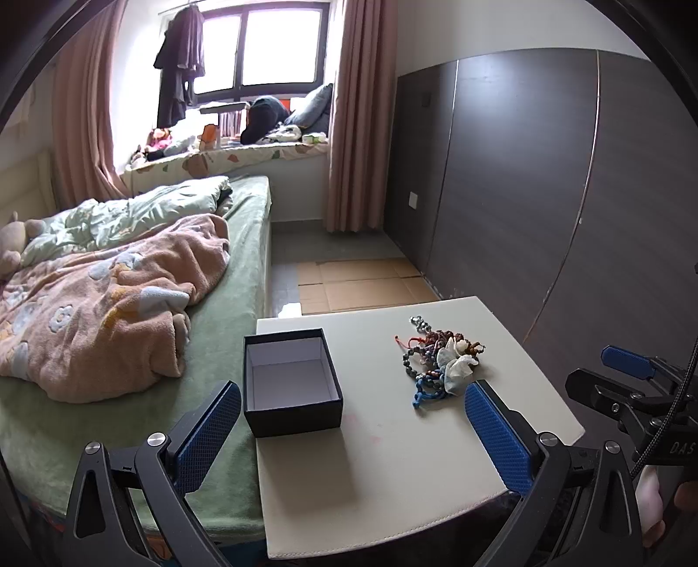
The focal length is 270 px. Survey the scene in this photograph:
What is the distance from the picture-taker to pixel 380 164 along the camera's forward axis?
62.63 inches

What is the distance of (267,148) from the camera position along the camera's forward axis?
4.812 feet

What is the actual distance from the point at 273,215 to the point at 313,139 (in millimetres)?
602

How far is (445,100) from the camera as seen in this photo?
0.96m

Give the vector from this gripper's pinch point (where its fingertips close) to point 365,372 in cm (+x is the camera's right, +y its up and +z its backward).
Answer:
(2.0, -6.2, -23.7)

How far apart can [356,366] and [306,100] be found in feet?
7.09

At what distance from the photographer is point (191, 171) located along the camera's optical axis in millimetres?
1392

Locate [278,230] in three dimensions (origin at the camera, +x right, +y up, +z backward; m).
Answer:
(-0.517, 0.518, -1.814)

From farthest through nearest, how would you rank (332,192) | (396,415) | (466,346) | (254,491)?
1. (332,192)
2. (466,346)
3. (396,415)
4. (254,491)

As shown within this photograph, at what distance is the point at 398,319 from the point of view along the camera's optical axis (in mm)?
464

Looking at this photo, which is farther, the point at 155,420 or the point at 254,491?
the point at 155,420

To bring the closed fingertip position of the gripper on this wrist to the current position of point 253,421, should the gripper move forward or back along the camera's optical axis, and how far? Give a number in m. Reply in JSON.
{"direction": "forward", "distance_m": 0.115}

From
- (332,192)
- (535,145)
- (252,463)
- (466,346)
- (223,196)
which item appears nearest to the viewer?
(252,463)

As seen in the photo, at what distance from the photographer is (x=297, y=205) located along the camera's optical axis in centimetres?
176.6

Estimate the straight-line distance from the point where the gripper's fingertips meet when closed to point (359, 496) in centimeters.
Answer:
18.8

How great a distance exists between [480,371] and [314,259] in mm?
1321

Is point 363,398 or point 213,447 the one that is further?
point 363,398

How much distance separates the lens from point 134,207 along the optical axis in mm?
718

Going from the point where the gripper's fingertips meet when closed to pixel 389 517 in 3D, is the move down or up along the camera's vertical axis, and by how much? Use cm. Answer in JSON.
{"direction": "down", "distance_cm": 17.9}

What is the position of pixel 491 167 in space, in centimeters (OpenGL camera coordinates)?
(52.6, 51.0, -81.4)

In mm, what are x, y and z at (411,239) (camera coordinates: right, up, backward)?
(362, 383, -1546)

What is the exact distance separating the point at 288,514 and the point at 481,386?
23.4cm

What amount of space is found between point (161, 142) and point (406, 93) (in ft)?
6.89

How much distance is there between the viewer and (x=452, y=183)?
3.520ft

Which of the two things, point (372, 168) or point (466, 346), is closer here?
point (466, 346)

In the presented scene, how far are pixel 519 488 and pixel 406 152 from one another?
1722 mm

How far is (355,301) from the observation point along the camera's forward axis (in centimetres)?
125.5
